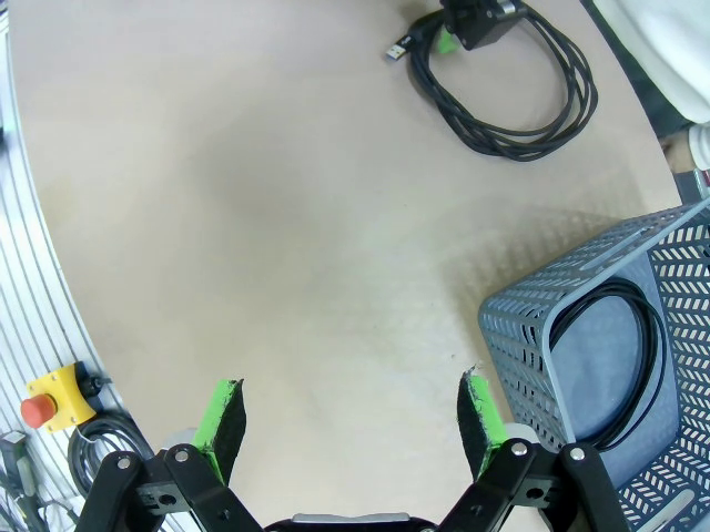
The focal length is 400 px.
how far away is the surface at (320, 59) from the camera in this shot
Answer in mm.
approx. 306 millimetres
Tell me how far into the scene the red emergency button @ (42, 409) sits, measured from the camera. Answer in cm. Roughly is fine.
approx. 35 centimetres
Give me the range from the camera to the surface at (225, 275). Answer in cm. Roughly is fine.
approx. 31 centimetres
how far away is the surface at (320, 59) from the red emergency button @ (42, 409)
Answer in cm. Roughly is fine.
approx. 48 centimetres
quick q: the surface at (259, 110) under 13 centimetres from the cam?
no
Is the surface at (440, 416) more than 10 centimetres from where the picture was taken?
yes
